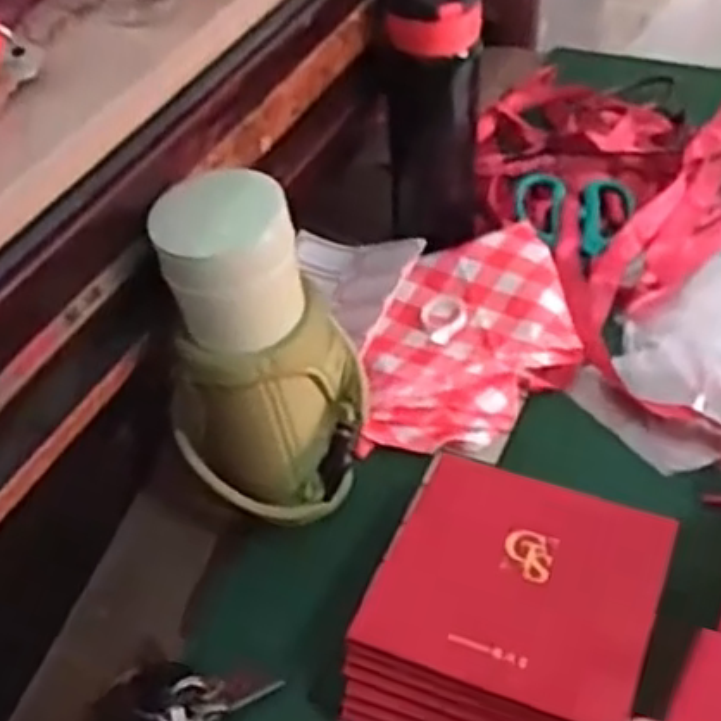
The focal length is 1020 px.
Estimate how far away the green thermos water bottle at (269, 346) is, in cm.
56.3
